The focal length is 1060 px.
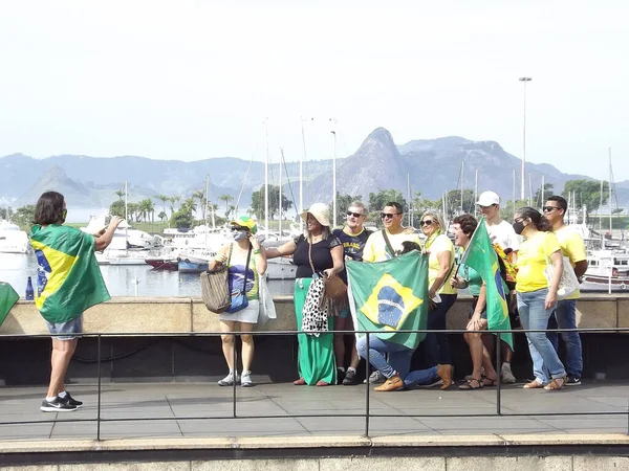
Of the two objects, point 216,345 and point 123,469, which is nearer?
point 123,469

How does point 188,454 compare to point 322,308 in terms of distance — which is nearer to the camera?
point 188,454

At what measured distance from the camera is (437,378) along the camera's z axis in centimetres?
1061

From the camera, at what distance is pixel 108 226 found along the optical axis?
9.12 metres

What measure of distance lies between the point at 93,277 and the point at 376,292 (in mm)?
2714

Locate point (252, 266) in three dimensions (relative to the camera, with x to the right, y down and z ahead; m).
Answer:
(-0.63, 0.31, 10.73)

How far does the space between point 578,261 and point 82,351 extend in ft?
16.8

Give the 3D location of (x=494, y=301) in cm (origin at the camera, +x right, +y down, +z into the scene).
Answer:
(175, 65, 1027)

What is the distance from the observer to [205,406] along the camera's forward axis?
9.23 metres

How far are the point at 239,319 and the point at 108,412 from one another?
2093 millimetres

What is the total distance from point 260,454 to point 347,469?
63 centimetres

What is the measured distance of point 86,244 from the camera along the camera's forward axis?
888 cm

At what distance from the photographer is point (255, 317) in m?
10.7

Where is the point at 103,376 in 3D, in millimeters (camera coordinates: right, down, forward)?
(-2201, 1469, 10992)

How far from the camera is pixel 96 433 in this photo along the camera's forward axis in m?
7.79

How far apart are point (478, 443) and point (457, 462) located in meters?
0.21

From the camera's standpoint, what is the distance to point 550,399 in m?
9.77

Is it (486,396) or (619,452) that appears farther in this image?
(486,396)

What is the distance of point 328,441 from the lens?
7590 millimetres

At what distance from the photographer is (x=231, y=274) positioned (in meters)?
10.7

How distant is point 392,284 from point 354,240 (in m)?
1.23
